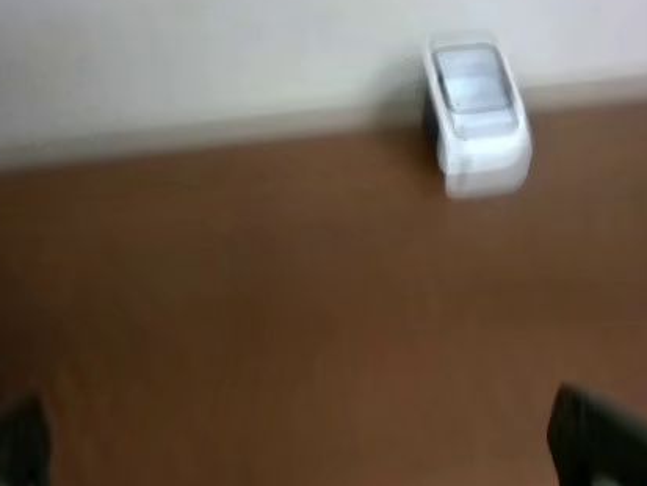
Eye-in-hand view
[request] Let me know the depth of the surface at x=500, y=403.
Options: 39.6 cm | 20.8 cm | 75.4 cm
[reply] 39.6 cm
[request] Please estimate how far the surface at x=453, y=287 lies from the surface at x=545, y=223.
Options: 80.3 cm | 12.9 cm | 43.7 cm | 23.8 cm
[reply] 12.9 cm
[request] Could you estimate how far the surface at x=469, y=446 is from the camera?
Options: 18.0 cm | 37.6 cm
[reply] 37.6 cm
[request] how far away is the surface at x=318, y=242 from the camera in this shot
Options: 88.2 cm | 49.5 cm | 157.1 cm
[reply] 49.5 cm
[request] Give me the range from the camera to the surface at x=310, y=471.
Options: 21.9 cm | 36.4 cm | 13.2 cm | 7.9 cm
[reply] 36.4 cm
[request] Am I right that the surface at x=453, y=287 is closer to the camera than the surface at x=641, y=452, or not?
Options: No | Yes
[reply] No
